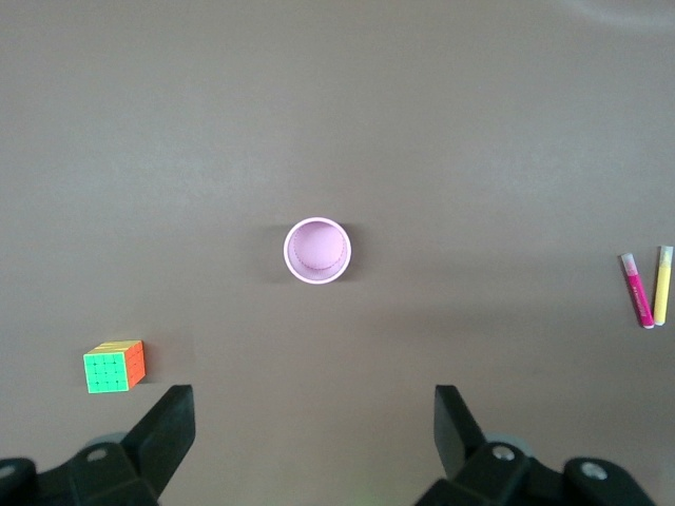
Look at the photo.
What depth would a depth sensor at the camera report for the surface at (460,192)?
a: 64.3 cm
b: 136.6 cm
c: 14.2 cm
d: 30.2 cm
a
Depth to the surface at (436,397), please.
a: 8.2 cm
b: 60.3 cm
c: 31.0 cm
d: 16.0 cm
d
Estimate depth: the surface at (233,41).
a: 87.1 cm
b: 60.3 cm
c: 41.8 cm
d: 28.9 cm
b
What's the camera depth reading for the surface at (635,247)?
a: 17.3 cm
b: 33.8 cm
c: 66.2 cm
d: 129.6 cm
c
